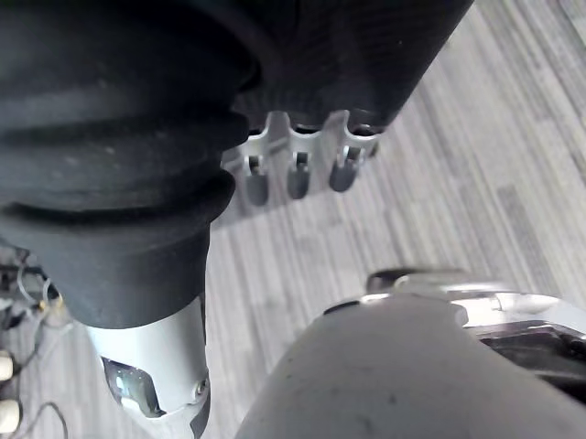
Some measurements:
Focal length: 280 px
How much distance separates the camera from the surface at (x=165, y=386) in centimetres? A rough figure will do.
approx. 10 cm
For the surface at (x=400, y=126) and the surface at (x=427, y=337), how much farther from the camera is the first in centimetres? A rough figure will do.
approx. 52 cm
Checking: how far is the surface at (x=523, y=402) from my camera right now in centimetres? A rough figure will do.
approx. 7 cm
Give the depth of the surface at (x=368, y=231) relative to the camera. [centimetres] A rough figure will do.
approx. 62 cm
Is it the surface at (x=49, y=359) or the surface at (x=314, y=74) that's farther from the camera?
the surface at (x=49, y=359)
